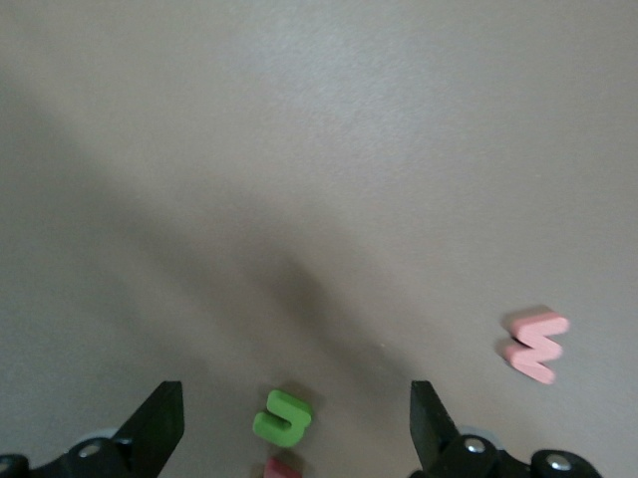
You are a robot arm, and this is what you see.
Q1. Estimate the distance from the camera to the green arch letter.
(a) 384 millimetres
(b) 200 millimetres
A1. (b)

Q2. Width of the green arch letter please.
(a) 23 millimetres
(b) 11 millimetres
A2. (a)

